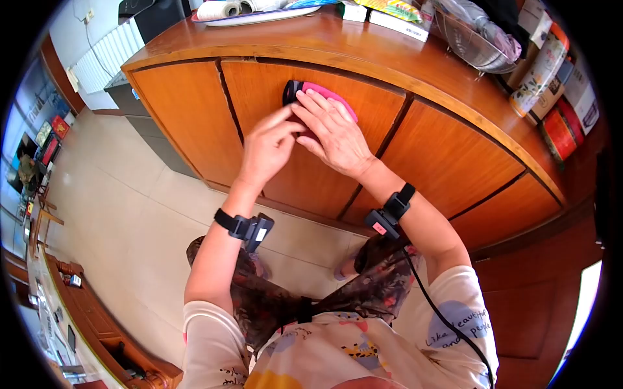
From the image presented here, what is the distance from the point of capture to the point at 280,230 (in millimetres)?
1008

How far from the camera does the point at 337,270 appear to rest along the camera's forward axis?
81.2 centimetres

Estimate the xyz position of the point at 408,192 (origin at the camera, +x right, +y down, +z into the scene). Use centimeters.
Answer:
(16.3, -0.6, 28.9)

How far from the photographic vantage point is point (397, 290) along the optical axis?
1.494ft

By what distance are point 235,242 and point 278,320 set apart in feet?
0.91

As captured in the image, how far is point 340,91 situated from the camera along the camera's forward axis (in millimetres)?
281

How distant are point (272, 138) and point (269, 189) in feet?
1.67

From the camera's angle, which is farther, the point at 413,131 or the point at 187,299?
the point at 413,131

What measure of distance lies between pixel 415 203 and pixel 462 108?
17.4 cm

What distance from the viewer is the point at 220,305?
262 millimetres

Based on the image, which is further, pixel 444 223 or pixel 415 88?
pixel 444 223

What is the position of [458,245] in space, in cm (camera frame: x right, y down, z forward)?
(24.4, 7.8, 24.3)

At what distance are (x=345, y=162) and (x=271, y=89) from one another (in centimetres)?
18.3

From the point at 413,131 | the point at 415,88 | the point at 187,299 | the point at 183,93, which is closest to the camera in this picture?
the point at 415,88

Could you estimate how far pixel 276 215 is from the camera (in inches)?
38.25

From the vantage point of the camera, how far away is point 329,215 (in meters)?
0.78

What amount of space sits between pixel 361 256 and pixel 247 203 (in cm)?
49.0

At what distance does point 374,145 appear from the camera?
1.203 ft

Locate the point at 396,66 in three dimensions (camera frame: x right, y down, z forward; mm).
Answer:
(128, -183, 215)

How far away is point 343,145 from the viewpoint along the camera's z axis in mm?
300

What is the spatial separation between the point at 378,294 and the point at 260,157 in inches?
17.92

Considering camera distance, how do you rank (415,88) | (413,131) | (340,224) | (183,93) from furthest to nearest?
(340,224) → (183,93) → (413,131) → (415,88)

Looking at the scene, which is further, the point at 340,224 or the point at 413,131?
the point at 340,224
